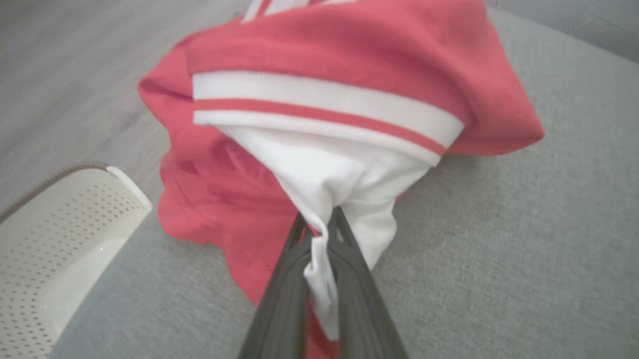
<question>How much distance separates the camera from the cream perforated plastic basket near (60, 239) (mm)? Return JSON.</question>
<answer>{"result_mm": 412}</answer>
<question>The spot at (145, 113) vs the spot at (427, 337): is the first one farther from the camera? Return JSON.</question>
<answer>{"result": true}</answer>
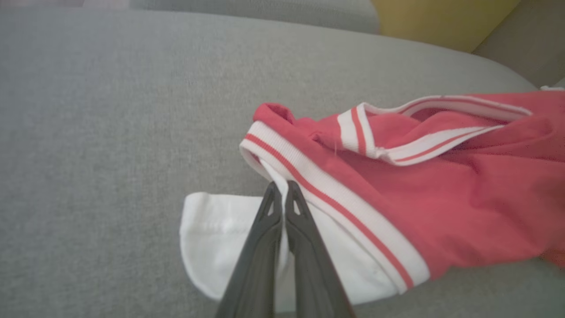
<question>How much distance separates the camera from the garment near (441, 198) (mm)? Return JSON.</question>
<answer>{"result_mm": 128}</answer>
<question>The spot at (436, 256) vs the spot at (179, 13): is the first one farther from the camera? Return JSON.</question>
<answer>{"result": false}</answer>
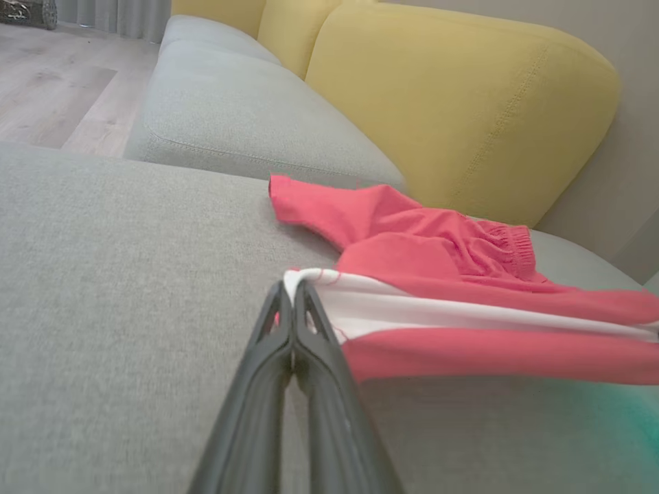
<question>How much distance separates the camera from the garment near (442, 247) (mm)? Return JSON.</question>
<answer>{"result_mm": 308}</answer>
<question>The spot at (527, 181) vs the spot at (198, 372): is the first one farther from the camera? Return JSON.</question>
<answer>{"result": true}</answer>
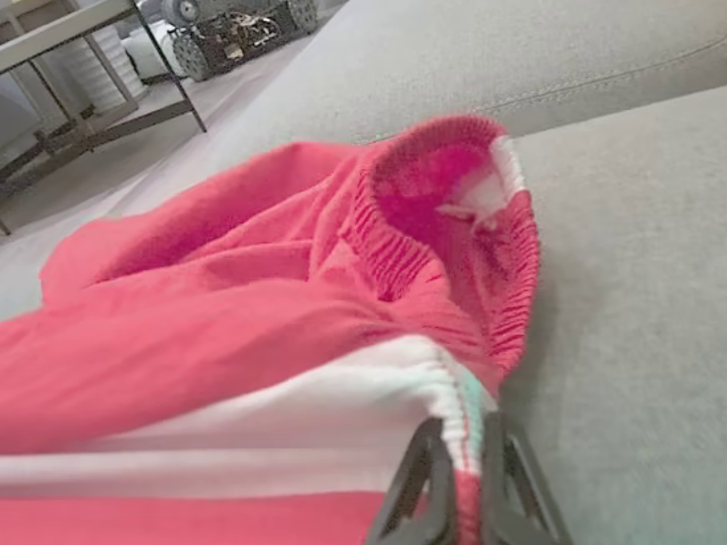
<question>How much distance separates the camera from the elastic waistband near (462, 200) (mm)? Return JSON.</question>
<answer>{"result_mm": 214}</answer>
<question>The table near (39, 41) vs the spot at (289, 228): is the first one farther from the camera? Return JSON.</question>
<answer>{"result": true}</answer>
